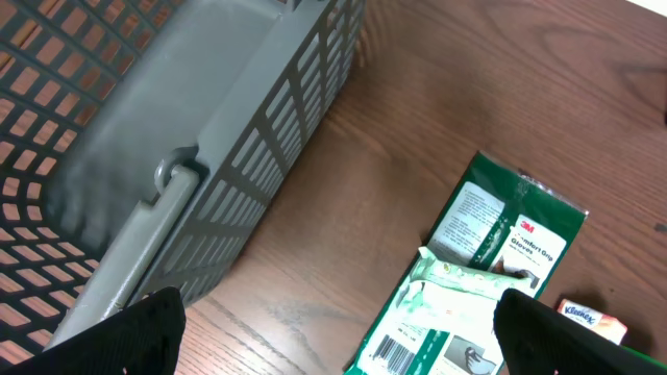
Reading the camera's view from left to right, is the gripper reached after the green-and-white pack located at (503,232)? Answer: No.
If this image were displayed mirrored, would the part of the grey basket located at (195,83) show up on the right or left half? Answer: Right.
